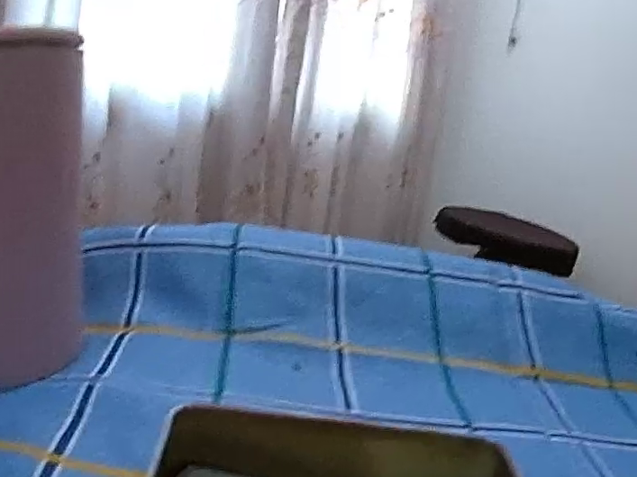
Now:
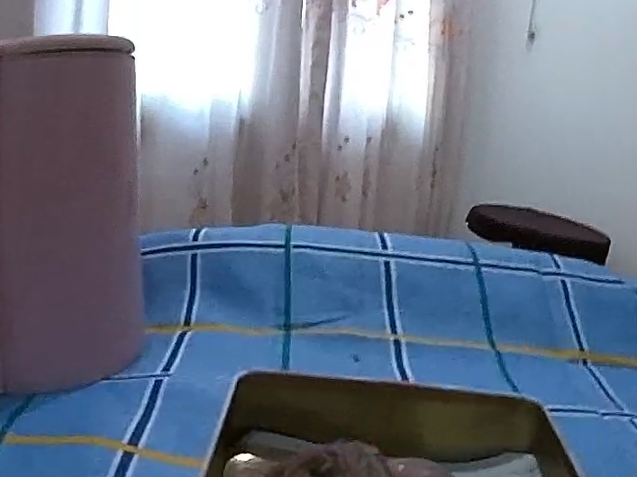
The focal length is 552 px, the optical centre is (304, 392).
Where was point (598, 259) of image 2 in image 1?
[563, 270]
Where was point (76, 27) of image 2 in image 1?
[47, 12]
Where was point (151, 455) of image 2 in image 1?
[75, 465]
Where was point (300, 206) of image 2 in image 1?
[265, 200]
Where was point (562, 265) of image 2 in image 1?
[520, 277]
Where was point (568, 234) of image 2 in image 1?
[535, 240]
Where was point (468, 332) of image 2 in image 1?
[415, 344]
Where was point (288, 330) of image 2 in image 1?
[229, 335]
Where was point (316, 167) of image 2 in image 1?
[284, 162]
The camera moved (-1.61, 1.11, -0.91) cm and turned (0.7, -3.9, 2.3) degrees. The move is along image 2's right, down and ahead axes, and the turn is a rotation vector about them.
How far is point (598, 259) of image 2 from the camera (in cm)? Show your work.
Match in image 1: (563, 270)
Lens distortion: too large to triangulate
Depth: about 189.4 cm
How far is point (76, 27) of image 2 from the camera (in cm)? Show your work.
Match in image 1: (47, 12)
Lens distortion: too large to triangulate
Depth: about 77.2 cm
